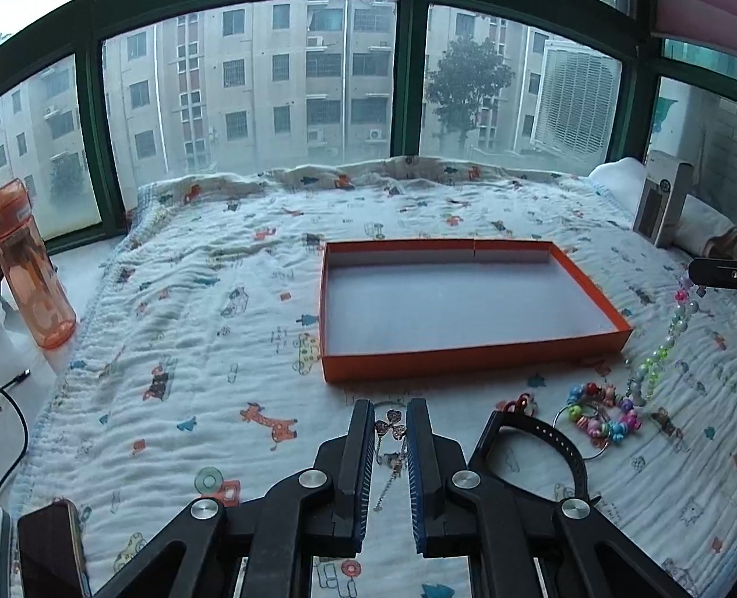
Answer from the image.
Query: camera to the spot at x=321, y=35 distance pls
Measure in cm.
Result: 52.6 cm
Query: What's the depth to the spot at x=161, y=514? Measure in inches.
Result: 7.2 in
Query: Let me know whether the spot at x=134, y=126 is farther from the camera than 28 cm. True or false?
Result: True
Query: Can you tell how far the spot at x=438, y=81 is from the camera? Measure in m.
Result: 0.620 m
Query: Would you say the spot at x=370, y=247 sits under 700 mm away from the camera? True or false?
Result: True
